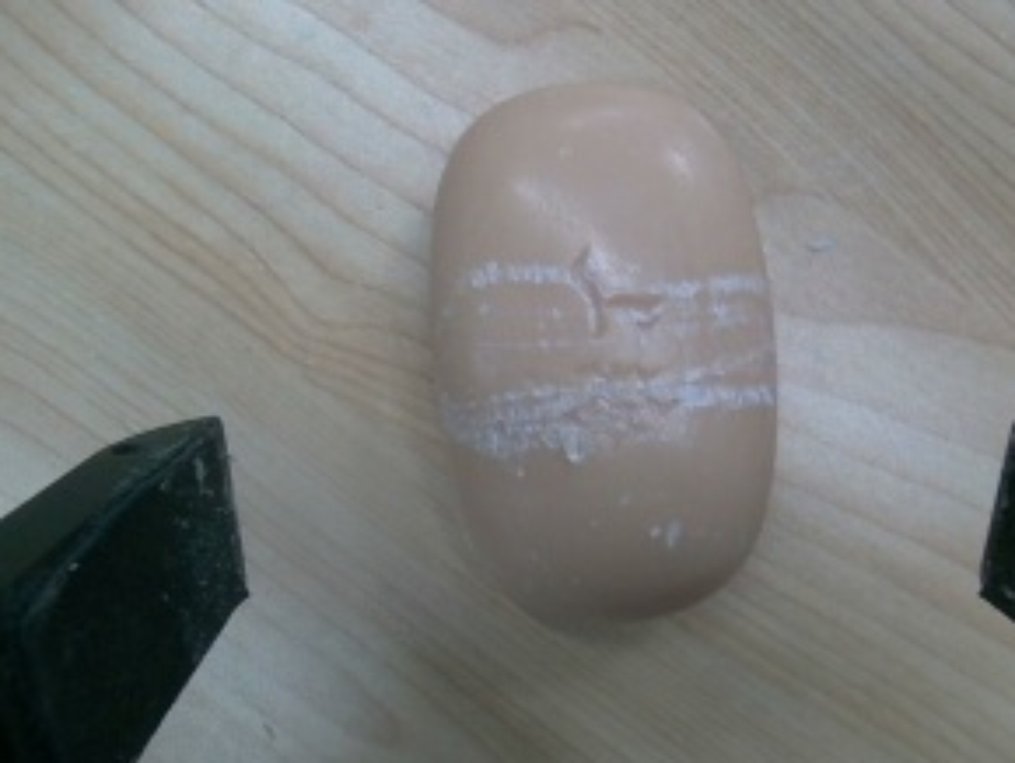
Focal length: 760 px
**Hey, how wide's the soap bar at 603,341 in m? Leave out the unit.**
0.055

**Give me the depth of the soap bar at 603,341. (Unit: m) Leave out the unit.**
0.118

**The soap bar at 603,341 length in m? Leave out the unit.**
0.089

